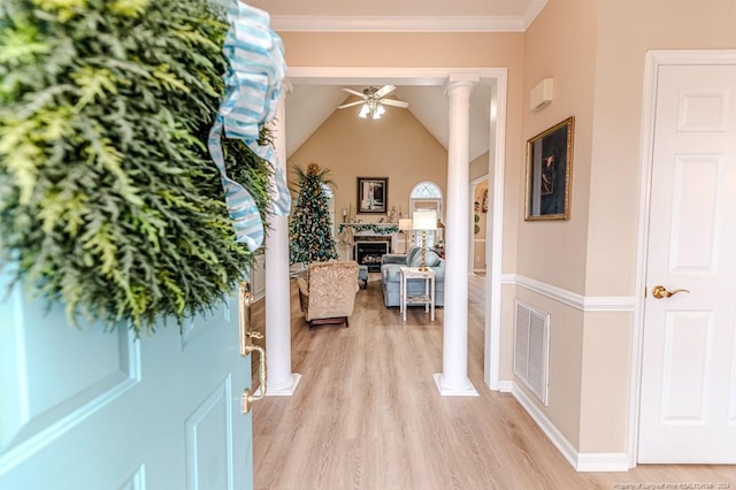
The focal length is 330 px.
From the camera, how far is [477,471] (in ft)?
6.03

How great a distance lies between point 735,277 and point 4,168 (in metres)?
2.76

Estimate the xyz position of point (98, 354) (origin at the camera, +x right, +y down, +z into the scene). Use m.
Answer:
(-0.43, 0.17, 0.53)

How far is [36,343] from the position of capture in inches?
16.6

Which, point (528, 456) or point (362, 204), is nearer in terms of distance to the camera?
point (528, 456)

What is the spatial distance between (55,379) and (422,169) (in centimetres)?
912

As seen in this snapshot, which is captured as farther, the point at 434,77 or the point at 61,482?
the point at 434,77

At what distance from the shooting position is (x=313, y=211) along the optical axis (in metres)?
7.23

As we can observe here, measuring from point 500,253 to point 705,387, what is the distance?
136 cm

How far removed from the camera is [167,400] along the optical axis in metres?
0.69

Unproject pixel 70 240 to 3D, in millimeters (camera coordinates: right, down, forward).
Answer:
(-346, -5, 385)

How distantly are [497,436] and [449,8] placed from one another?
3008mm

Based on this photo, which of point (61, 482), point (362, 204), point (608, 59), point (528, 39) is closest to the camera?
point (61, 482)

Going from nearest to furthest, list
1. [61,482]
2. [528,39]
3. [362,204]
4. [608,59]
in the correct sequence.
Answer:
[61,482] → [608,59] → [528,39] → [362,204]

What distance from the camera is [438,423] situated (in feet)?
7.41

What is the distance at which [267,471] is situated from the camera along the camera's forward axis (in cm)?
183

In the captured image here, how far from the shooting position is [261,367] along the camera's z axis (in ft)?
3.45

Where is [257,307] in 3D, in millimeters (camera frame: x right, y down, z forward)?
(-1789, 1011, 5336)

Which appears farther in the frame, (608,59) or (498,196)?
(498,196)

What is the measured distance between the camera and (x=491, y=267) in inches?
107

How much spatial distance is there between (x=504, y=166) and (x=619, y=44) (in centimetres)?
102

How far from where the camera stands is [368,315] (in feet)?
16.4

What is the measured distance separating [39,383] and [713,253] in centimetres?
265
